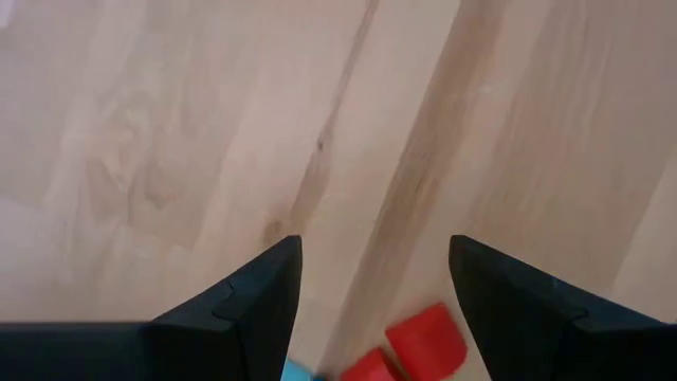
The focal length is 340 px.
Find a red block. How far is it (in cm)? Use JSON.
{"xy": [426, 339], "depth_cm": 18.3}
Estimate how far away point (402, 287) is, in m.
0.197
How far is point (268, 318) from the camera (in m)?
0.074
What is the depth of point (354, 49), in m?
0.187
